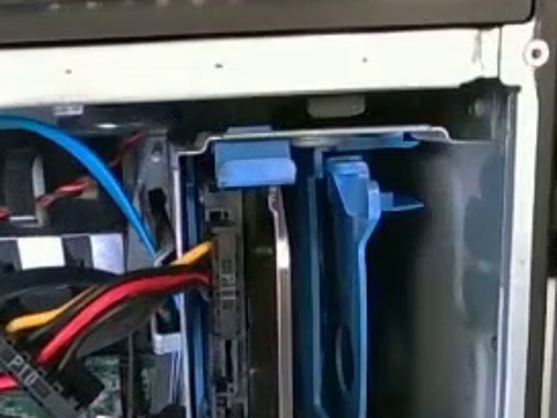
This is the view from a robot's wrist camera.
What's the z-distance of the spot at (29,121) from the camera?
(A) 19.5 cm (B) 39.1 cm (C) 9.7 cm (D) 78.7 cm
(A)
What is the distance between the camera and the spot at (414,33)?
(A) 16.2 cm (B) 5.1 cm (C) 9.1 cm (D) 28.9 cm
(A)
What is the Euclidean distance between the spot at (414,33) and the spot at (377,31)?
0.7 cm
